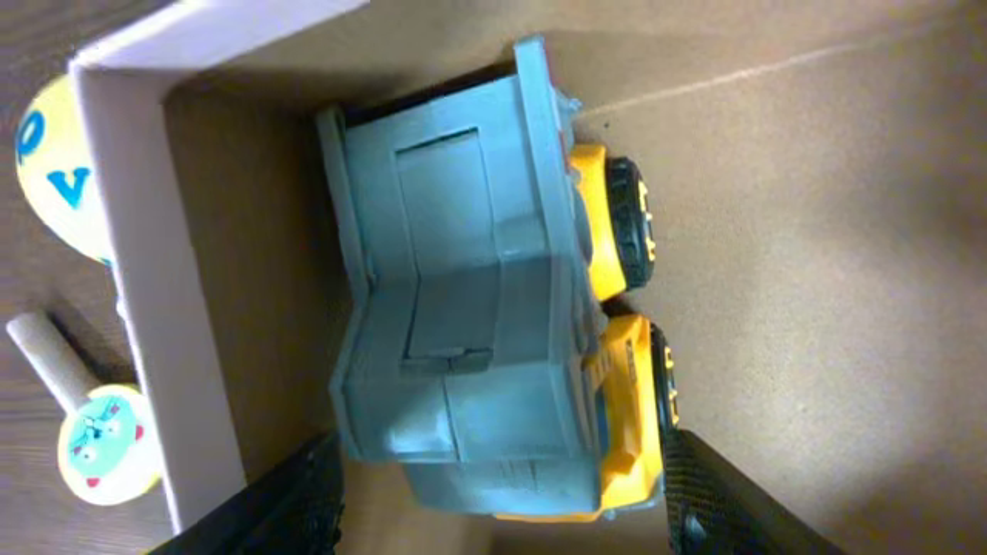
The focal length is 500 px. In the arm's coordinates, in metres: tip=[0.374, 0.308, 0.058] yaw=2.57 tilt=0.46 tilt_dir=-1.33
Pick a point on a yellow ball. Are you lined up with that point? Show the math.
Yellow ball: at (59, 185)
Spot straight below the gripper: (487, 459)
Offset right in the picture ≈ -0.129 m
Offset up in the picture ≈ 0.054 m
Picture right, in the arm's axes = (cos(yaw), sin(yaw)) = (cos(2.57), sin(2.57)) = (-0.841, 0.541)
Picture up, in the arm's axes = (-sin(yaw), cos(yaw)) = (-0.541, -0.841)
Move = offset right · picture right + offset up · picture up = -0.129 · (-0.841, 0.541) + 0.054 · (-0.541, -0.841) = (0.079, -0.115) m
Target = tip + move = (0.374, 0.308) + (0.079, -0.115) = (0.453, 0.193) m
Distance to move = √(0.079² + (-0.115)²) = 0.140 m
Lined up (within 0.02 m)? 0.140 ≥ 0.02, so no
